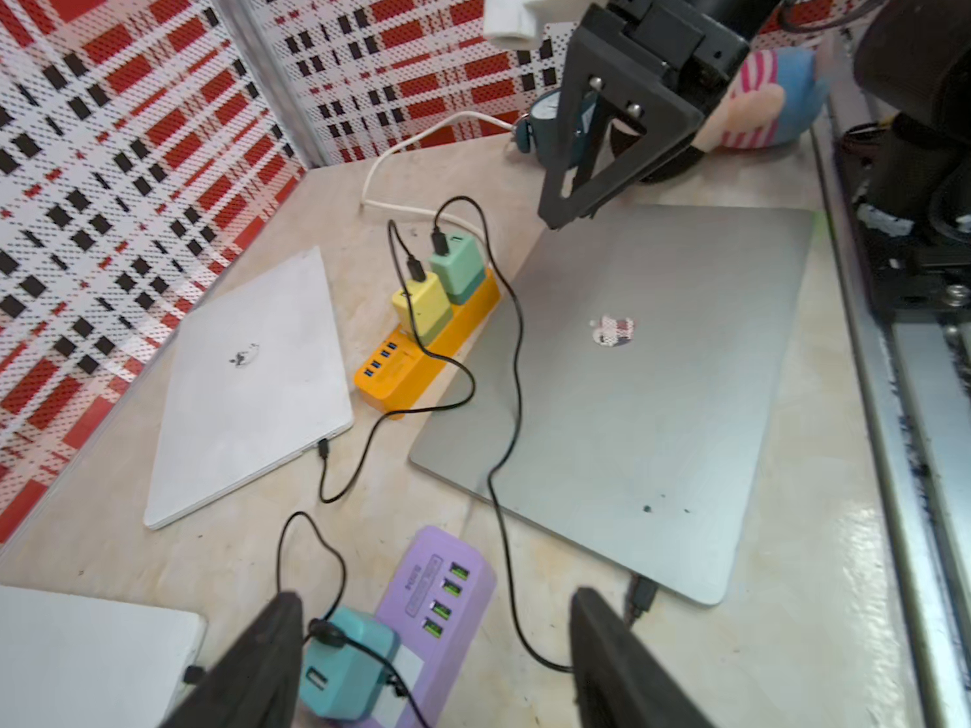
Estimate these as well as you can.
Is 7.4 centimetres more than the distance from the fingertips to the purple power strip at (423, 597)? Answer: No.
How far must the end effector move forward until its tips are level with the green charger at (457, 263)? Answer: 302 millimetres.
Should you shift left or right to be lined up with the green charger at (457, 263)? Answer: Right.
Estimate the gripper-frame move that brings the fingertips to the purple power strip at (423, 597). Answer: Left: 5 millimetres / down: 140 millimetres / forward: 107 millimetres.
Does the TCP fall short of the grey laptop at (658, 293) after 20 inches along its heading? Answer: No.
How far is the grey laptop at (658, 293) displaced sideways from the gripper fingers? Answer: Right: 179 millimetres.
